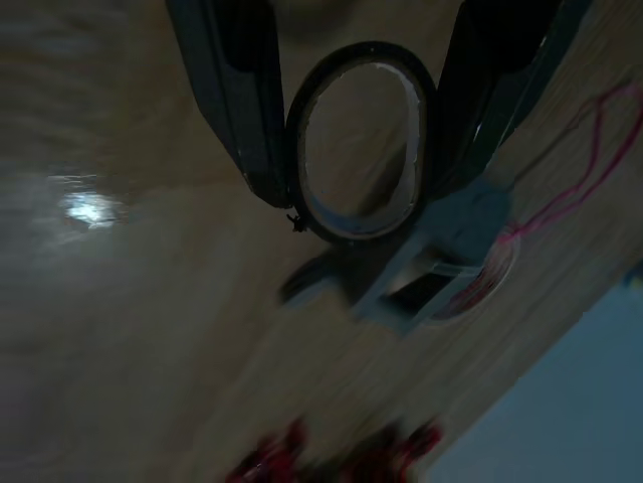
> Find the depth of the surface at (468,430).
82.8 cm or so.
